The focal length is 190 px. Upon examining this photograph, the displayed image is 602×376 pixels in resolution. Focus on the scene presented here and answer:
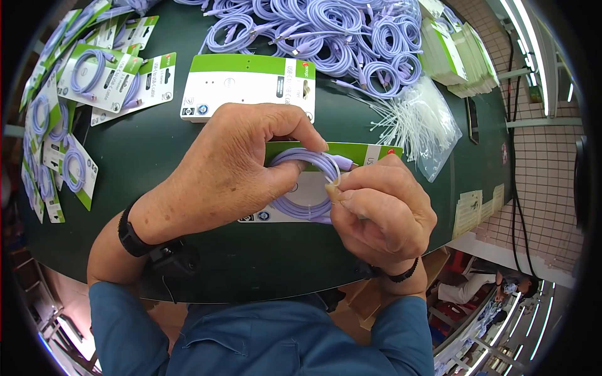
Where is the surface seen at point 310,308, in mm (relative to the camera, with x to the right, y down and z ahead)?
(28, 228, 302)

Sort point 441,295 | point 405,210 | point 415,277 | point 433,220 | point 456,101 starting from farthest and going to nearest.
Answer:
point 441,295 > point 456,101 > point 415,277 > point 433,220 > point 405,210

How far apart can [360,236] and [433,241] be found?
0.407 meters

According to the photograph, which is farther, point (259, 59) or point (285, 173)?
point (259, 59)

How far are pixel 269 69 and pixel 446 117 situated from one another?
40.6cm

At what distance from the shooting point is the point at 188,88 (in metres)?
0.204

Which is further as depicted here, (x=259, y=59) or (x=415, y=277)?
(x=415, y=277)

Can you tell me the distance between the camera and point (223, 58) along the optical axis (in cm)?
21.1

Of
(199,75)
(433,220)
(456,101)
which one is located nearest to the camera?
(433,220)

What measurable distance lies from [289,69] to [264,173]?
0.182 m

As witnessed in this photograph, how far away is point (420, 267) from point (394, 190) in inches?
10.41

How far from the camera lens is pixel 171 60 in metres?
0.222

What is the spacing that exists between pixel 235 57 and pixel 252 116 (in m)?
0.181

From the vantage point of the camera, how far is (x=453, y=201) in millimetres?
386

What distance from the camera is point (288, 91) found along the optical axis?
23.7cm

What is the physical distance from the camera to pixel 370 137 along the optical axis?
31.2 cm

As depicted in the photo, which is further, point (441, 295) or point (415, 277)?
point (441, 295)

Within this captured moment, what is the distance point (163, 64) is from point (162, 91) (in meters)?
0.056

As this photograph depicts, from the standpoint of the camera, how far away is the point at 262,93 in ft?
0.753

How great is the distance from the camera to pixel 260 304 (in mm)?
274

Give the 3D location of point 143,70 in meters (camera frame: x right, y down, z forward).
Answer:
(-0.258, -0.196, 0.205)

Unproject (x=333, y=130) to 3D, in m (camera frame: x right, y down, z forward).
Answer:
(0.062, -0.090, 0.300)

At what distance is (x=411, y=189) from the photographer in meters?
0.116
